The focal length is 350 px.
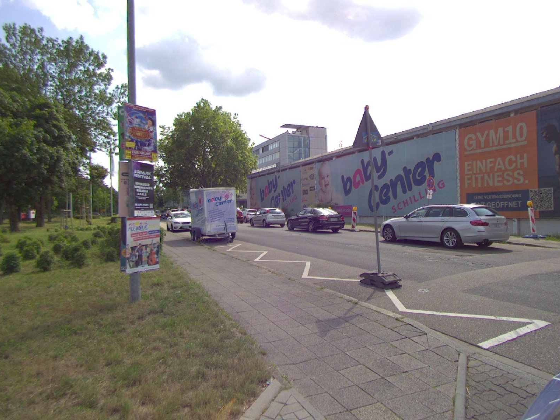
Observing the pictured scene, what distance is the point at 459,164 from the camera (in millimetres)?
24045

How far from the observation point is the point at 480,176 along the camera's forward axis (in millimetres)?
22623

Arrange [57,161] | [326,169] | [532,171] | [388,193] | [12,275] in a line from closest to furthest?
[12,275] < [532,171] < [57,161] < [388,193] < [326,169]

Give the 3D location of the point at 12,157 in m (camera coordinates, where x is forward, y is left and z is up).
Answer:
(24.05, 18.33, 3.47)

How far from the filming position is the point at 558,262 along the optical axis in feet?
25.8

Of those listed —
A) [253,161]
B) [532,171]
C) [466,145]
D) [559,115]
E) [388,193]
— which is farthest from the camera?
[253,161]

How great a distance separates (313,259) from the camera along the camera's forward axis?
10060mm

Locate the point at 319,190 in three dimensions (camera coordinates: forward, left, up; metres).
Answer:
(40.46, -4.56, 2.23)

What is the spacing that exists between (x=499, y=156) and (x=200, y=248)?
19.1 m

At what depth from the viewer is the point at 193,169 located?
7171 centimetres

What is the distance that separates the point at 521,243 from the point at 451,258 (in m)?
6.29

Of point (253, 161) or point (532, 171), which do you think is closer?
point (532, 171)

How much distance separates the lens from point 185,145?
195ft

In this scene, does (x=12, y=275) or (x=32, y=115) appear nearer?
(x=12, y=275)

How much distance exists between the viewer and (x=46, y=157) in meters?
24.8

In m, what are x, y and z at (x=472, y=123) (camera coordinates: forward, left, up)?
(23.33, -13.04, 5.67)

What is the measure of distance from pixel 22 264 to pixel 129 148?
20.6 feet

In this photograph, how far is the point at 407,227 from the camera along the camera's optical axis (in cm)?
1324

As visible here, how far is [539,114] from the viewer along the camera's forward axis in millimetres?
19413

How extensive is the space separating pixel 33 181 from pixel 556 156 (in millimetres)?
36667

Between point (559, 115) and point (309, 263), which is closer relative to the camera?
point (309, 263)

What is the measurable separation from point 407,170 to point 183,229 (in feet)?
60.5

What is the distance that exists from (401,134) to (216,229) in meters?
18.9
